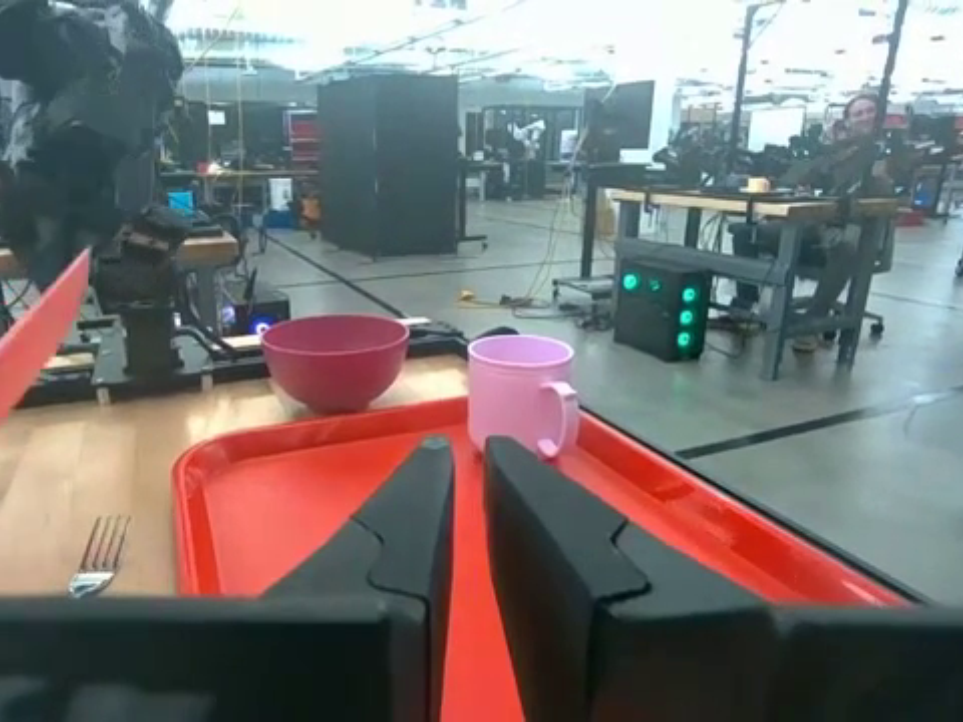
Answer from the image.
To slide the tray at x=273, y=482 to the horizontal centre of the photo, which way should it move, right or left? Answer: Right
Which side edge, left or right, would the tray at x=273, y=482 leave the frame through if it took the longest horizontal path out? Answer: Right
